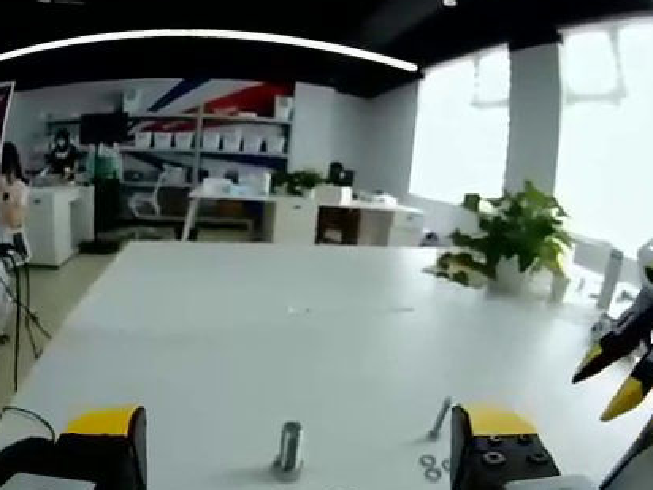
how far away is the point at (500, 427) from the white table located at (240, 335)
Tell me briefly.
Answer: Roughly 20.4 inches.
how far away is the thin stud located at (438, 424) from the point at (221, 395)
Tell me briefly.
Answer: Roughly 10.7 inches.
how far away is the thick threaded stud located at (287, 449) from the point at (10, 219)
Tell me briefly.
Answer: Roughly 88.7 inches.
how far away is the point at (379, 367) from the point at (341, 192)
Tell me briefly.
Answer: Roughly 114.1 inches.
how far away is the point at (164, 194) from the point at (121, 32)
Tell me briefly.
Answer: Roughly 101.6 inches.
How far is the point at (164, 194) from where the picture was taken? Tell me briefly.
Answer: Approximately 177.3 inches.
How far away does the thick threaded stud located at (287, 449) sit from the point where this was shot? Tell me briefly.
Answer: Close to 10.4 inches.
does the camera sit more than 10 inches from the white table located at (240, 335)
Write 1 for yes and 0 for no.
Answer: 1
